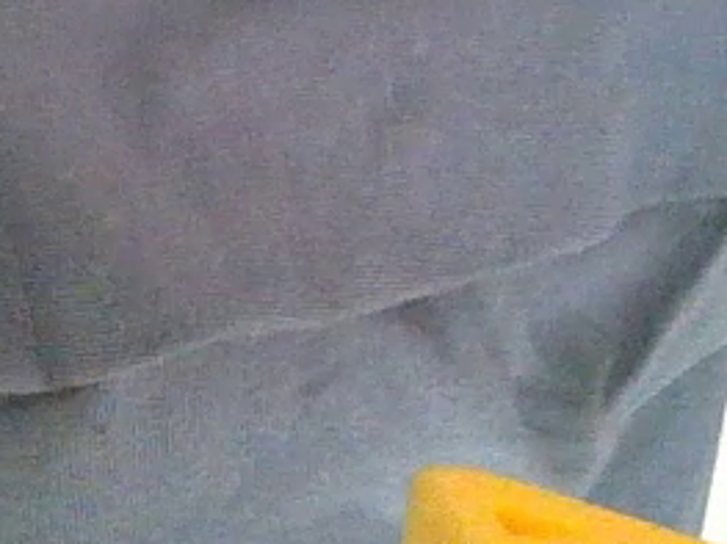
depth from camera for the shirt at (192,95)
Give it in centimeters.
14.0 centimetres
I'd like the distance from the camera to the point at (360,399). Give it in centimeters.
17.4 centimetres
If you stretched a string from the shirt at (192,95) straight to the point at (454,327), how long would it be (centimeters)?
6.6 centimetres
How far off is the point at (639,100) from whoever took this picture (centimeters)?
18.7 centimetres
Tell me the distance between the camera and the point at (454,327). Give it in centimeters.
18.5 centimetres
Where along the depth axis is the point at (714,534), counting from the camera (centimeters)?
35.4 centimetres
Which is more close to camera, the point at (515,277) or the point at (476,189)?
the point at (476,189)
